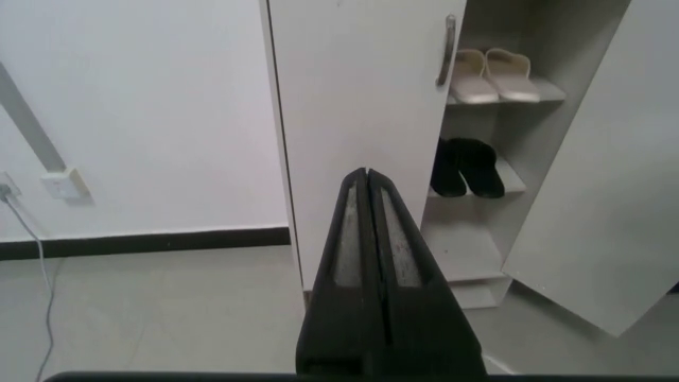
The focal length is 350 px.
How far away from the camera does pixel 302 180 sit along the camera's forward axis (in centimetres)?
58.1

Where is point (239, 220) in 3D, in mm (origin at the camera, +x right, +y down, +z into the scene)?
(-285, 74, 1008)

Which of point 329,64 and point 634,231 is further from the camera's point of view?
point 634,231

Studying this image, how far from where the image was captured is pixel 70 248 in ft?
3.333

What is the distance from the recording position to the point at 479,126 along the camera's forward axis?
2.859 feet

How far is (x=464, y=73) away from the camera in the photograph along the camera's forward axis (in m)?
0.638

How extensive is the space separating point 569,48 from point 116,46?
0.844 m

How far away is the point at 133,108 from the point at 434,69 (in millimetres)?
656

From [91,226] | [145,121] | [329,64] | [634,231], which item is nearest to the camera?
[329,64]

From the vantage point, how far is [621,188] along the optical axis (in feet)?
1.892

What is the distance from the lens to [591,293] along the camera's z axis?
2.293 feet

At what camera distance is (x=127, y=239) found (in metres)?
1.008

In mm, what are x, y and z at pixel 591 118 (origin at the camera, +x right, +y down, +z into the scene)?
(406, -122, 556)

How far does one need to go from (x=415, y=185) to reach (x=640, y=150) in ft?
1.126

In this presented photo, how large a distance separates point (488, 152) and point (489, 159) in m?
0.018

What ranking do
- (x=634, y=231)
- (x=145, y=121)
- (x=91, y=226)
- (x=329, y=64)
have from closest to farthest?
(x=329, y=64)
(x=634, y=231)
(x=145, y=121)
(x=91, y=226)

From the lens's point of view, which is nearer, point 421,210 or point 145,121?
point 421,210

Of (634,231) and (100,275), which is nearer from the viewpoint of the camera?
(634,231)

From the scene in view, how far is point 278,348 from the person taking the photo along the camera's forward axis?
2.788 ft

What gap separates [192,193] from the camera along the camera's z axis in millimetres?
937

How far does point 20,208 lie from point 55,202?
0.320 feet

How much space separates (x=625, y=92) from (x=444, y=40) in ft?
0.968

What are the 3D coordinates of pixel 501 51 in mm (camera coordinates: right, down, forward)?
(298, -262, 637)
